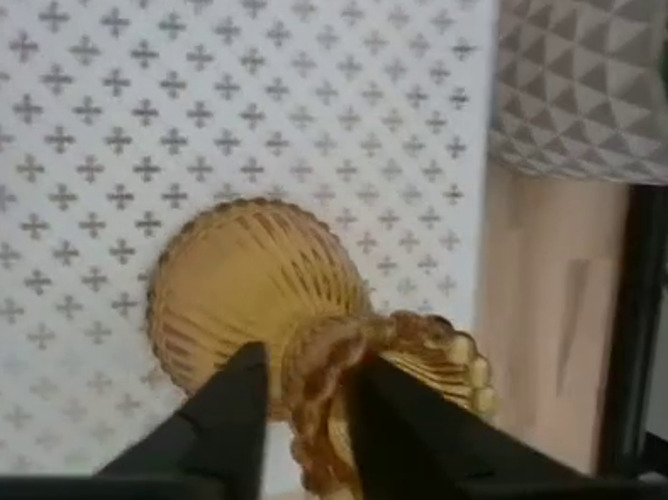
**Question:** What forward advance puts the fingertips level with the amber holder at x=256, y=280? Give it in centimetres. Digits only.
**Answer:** 3.3

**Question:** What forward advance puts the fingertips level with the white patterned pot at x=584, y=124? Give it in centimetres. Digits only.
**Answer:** 17.7

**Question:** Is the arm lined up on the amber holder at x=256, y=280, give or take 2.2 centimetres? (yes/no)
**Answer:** Yes

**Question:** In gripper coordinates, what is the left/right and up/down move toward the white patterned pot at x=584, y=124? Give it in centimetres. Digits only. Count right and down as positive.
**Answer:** (14.8, -3.0)

